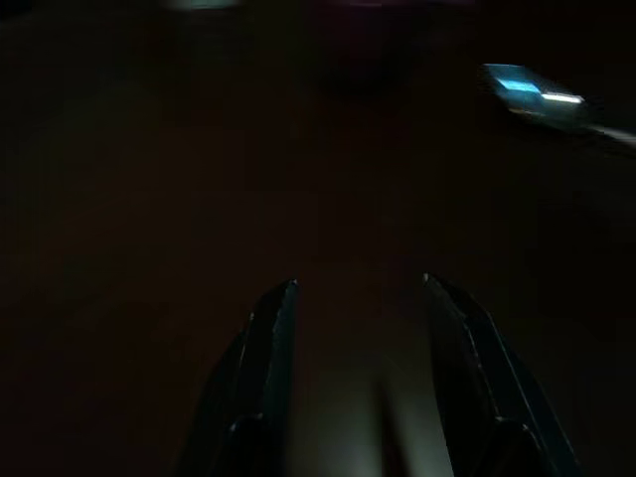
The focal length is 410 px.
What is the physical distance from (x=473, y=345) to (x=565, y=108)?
0.777 ft

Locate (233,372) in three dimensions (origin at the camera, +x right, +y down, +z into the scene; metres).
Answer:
(-0.016, 0.024, 0.072)

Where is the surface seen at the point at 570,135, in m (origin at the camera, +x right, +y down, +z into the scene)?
(0.155, -0.064, 0.250)

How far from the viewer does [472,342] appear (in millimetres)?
77

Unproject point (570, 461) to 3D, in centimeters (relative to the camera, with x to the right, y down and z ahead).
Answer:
(3.8, 3.4, 6.1)

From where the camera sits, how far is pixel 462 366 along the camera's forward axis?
79 millimetres

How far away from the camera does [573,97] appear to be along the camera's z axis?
25.1 cm

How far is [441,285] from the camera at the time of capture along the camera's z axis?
0.322 feet

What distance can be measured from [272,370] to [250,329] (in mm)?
11

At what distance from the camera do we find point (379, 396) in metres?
0.152

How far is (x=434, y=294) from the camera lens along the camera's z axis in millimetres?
100

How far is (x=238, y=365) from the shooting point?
2.86 inches

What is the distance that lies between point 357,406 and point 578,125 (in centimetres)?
21.8

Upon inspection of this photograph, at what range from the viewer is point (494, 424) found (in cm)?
6.5

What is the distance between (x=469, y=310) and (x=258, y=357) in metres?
0.046

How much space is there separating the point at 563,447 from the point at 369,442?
0.093m

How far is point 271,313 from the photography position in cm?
8.4
